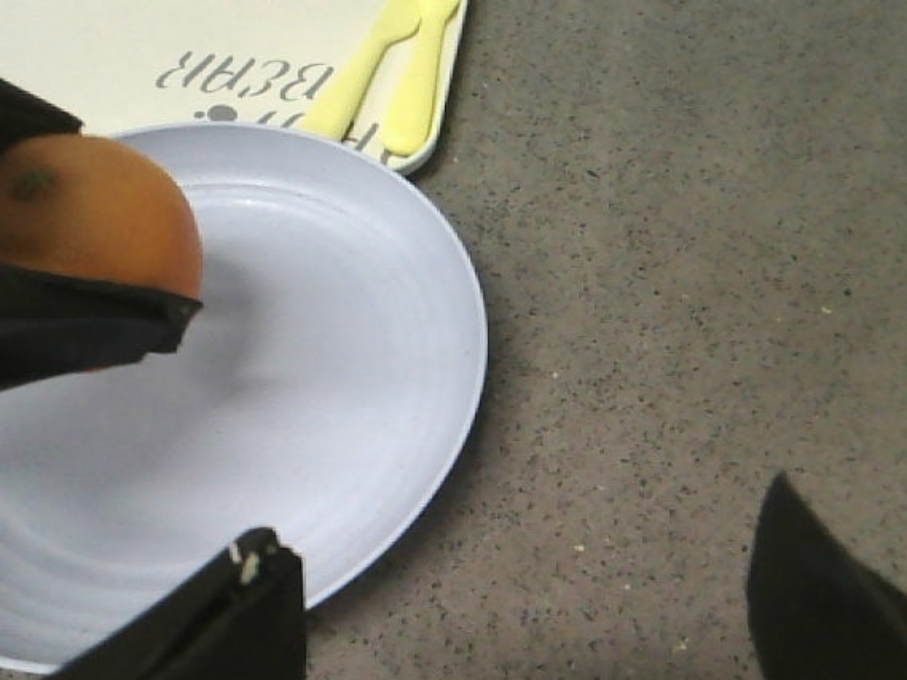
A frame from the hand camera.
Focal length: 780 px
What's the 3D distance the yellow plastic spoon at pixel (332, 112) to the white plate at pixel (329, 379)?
~146 mm.

